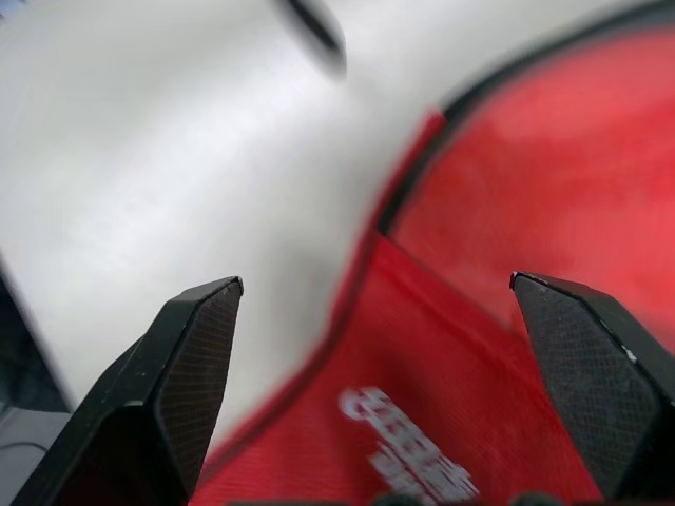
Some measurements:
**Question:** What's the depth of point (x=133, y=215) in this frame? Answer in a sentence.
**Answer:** The distance between the lens and point (x=133, y=215) is 21.9 cm.

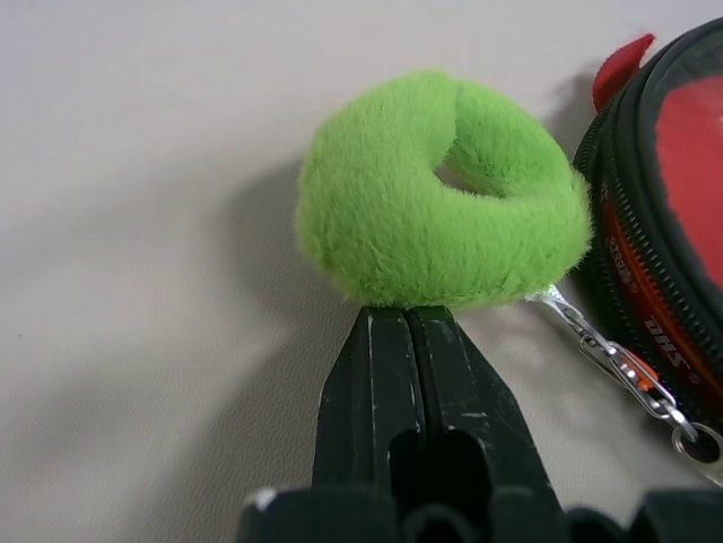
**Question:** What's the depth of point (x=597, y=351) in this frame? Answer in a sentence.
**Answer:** The distance between the lens and point (x=597, y=351) is 10.7 cm.

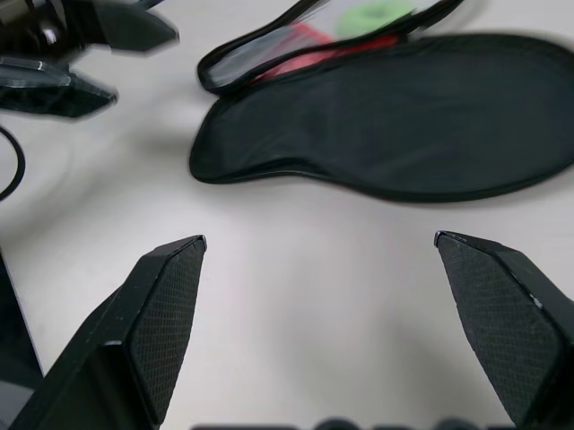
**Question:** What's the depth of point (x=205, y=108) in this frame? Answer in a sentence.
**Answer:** The distance between the lens and point (x=205, y=108) is 32.2 cm.

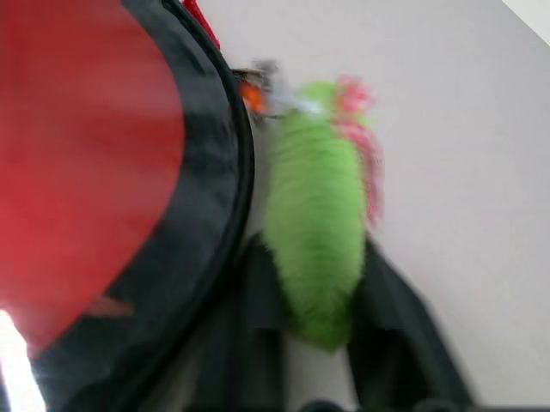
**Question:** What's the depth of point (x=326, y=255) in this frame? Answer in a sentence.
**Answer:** The distance between the lens and point (x=326, y=255) is 6.7 cm.

